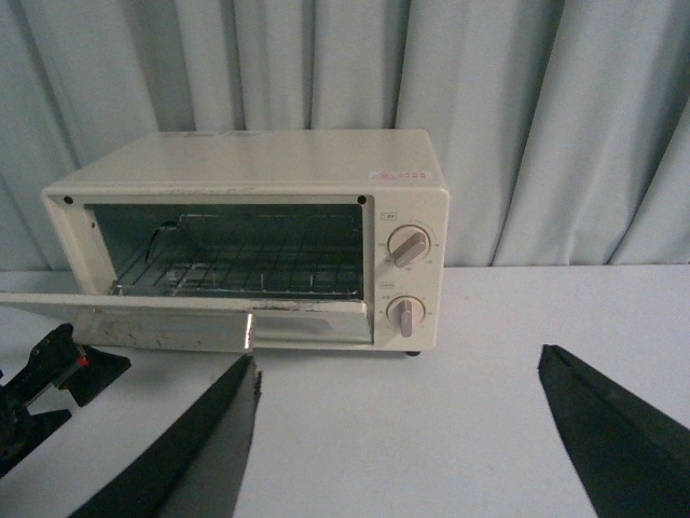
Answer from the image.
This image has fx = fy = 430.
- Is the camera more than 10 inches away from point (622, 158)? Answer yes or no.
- yes
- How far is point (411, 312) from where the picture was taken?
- 15.4 inches
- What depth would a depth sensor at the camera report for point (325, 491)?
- 13.5 inches
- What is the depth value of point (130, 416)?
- 16.3 inches
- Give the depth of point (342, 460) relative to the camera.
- 14.4 inches
